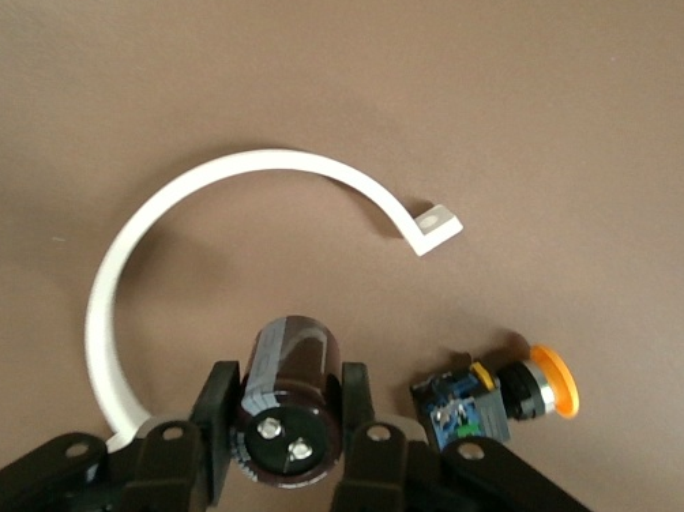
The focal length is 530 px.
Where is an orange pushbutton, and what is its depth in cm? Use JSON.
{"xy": [522, 388], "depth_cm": 26.1}
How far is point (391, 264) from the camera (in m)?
0.265
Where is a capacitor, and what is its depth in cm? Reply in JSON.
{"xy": [292, 396], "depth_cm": 12.9}
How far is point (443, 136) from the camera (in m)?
0.261
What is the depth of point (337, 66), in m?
0.245
